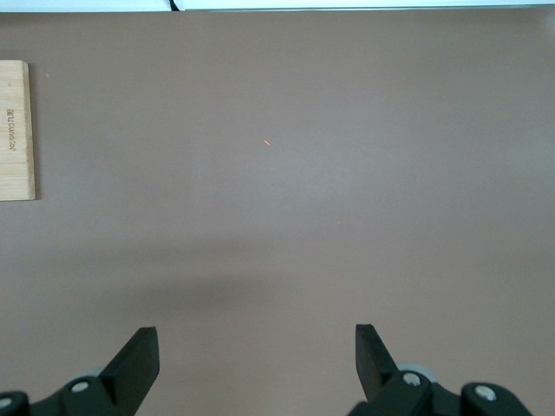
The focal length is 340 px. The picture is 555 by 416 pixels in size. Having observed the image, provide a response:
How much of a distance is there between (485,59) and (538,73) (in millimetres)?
106

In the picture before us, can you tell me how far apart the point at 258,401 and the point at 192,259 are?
287 mm

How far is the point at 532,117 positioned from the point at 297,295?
552 millimetres

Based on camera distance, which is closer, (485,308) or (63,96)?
(63,96)

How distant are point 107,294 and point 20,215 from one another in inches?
8.06

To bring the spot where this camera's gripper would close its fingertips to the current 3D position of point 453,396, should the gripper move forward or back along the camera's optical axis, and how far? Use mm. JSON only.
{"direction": "back", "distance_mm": 60}

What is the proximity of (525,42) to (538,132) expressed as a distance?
16.9 centimetres

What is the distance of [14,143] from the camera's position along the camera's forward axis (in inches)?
22.10

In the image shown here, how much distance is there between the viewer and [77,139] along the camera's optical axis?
1.916 feet

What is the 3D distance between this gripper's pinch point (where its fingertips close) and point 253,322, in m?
0.468

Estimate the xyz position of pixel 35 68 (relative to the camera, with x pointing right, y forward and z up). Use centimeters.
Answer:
(-42.5, 57.8, 24.6)

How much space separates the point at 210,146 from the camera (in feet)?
1.956

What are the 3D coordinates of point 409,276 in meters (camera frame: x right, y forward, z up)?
(0.241, 0.619, -0.124)

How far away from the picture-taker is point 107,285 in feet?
1.943

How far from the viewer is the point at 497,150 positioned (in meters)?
0.623

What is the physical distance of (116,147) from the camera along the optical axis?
1.929 feet

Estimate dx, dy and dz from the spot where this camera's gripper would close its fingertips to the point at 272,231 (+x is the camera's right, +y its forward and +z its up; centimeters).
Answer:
(-0.2, 44.1, 1.9)

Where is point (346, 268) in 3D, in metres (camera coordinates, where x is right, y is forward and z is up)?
(0.122, 0.613, -0.108)

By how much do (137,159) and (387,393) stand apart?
0.585 metres

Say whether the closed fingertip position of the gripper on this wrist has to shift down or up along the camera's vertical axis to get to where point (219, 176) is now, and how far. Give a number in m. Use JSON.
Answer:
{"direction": "up", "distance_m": 0.119}

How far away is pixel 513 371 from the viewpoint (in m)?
0.633

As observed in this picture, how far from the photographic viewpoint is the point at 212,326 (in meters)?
0.603

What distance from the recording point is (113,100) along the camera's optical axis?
586 mm

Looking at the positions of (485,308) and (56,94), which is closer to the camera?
(56,94)
